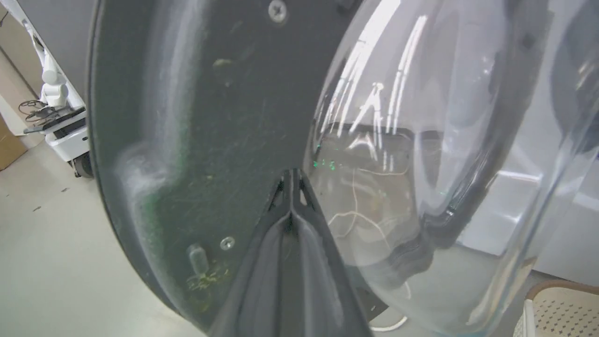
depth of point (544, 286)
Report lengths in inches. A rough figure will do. Approx. 14 in.
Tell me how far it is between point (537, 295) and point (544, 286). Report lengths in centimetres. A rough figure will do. Approx. 2 cm.
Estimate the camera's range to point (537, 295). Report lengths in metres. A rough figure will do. Approx. 0.36 m.
